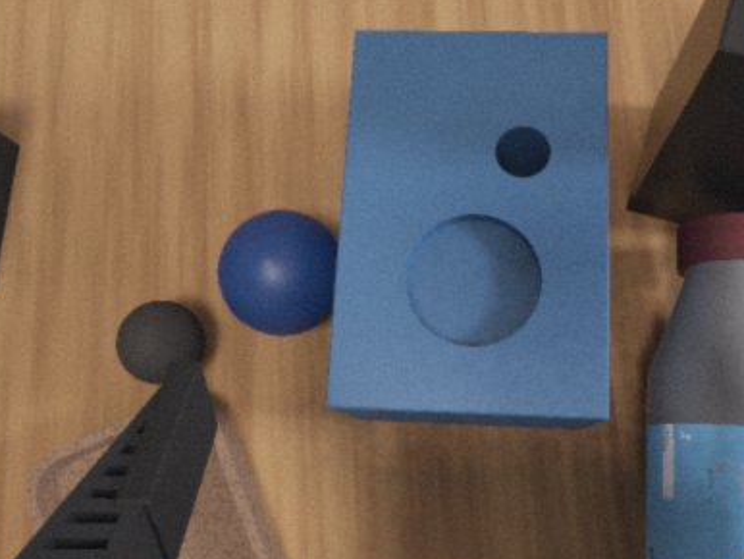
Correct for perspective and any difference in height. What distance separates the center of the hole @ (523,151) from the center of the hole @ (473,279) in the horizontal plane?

roughly 1.4 inches

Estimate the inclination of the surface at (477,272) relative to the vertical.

roughly 90 degrees

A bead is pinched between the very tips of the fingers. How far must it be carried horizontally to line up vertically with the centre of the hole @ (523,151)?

roughly 2.7 inches

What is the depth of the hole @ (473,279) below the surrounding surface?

roughly 0.2 inches

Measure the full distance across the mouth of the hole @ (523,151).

roughly 0.6 inches

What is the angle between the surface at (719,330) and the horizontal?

roughly 33 degrees

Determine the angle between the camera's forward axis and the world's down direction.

roughly 16 degrees

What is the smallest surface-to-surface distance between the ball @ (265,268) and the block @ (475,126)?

roughly 0.2 inches

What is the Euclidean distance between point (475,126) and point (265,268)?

roughly 2.8 inches

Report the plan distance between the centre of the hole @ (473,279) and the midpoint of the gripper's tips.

roughly 1.3 inches

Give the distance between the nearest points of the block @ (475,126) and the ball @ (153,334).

roughly 2.0 inches

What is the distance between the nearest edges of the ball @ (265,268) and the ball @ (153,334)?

roughly 0.5 inches

